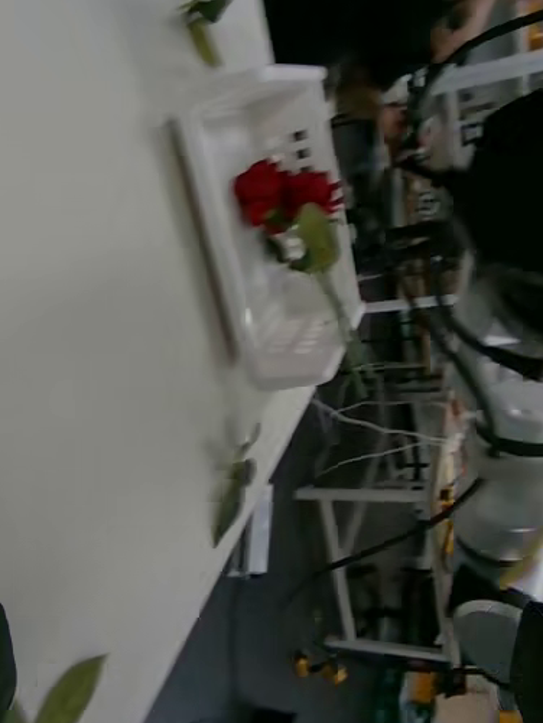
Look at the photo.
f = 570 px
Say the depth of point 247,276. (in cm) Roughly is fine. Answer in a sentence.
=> It's 76 centimetres away.
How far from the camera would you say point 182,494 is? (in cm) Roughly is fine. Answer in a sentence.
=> The depth is 60 centimetres.
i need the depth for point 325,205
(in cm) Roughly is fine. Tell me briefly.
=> Approximately 71 centimetres.
